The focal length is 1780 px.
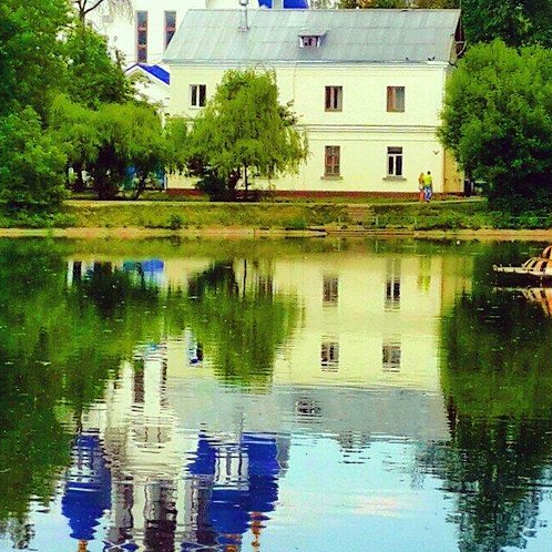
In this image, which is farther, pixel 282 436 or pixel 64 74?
pixel 64 74

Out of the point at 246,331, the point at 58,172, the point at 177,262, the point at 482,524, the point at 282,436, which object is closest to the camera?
the point at 482,524

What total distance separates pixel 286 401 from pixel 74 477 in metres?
4.45

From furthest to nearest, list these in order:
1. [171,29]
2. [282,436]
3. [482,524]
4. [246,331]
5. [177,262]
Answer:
[171,29], [177,262], [246,331], [282,436], [482,524]

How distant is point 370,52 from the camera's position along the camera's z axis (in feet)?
203

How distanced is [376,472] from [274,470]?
83cm

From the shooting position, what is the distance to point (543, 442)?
16141mm

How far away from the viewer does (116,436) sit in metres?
16.0

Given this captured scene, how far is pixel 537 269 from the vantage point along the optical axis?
36.6 m

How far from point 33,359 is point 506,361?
573cm

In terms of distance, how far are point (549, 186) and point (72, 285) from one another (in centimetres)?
2207

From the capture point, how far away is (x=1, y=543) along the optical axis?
39.1ft

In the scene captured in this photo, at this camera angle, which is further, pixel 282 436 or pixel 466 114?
pixel 466 114

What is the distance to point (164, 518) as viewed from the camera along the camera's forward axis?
41.9ft

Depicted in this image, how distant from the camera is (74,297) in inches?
1202

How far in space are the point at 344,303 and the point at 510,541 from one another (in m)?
17.5

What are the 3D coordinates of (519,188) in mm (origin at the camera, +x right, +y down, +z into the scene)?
(7056, -2532, 51784)

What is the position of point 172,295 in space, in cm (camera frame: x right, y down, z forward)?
(-182, 34, 3119)

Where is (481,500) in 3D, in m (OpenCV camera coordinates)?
(1.55, 1.69, 13.63)

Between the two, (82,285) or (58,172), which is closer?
(82,285)

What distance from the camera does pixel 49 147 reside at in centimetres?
4769

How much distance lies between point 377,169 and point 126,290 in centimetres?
3070

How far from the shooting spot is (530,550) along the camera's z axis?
12.1 meters
